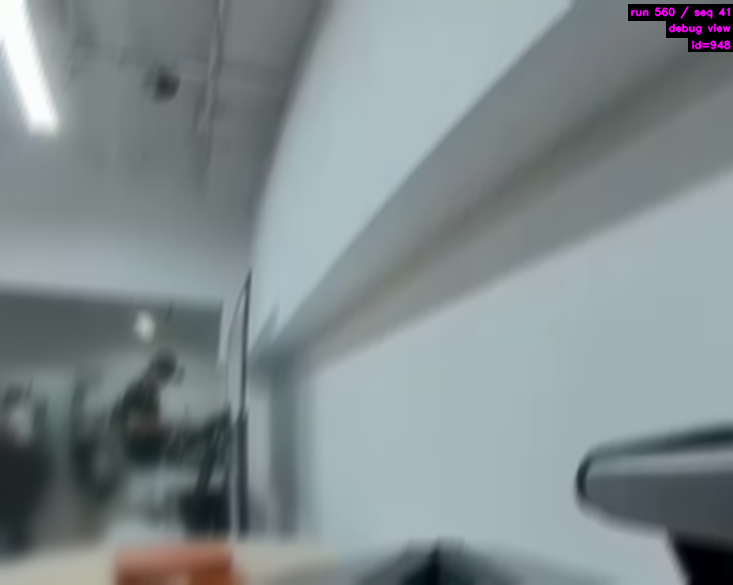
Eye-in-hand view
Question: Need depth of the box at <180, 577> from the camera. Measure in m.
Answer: 0.78

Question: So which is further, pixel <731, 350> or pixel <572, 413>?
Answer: pixel <572, 413>

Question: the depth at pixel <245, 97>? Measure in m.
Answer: 2.74

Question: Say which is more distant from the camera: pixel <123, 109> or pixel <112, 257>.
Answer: pixel <112, 257>

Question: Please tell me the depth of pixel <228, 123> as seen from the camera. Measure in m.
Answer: 2.95

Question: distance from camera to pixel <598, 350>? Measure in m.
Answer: 0.50

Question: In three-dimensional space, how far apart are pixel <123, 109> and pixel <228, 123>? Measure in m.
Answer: 0.87

